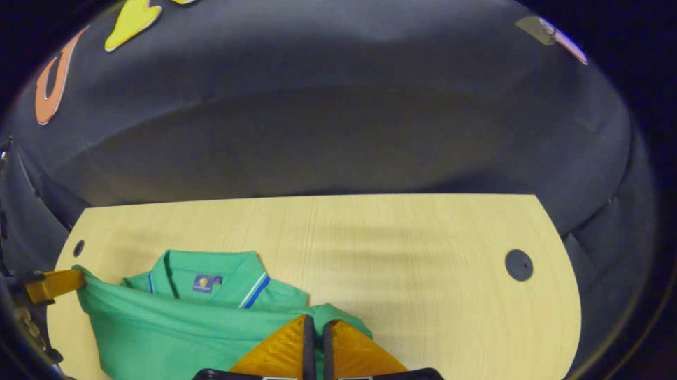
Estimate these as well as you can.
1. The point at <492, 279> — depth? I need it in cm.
21 cm
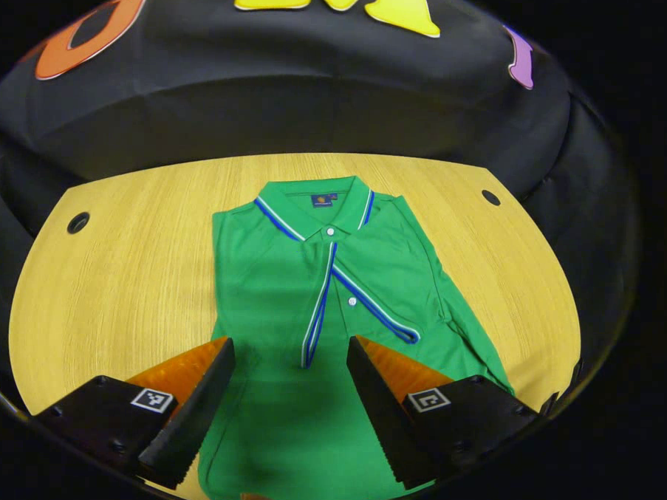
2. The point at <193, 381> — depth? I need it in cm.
8 cm
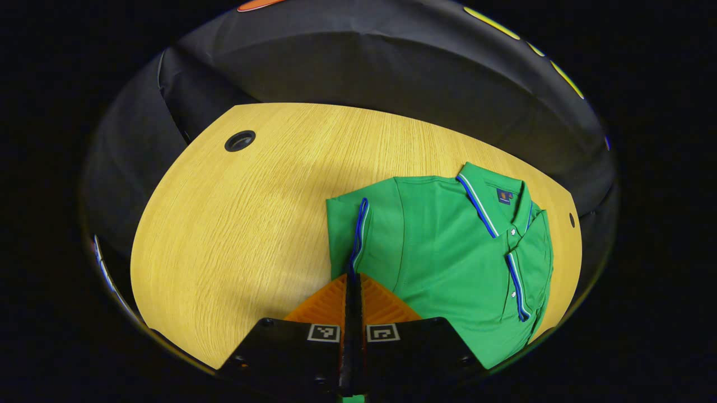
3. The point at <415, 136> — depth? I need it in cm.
25 cm
